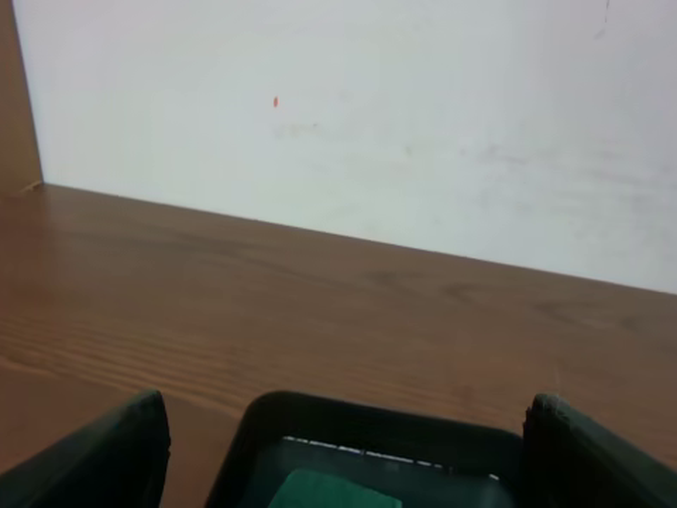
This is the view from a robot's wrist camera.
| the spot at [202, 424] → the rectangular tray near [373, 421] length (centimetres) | 12 |
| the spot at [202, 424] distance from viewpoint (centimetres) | 33 |
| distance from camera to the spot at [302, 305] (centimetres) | 47 |
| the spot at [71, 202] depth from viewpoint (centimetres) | 64 |
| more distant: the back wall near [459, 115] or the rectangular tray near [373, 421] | back wall |
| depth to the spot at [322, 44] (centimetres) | 54 |
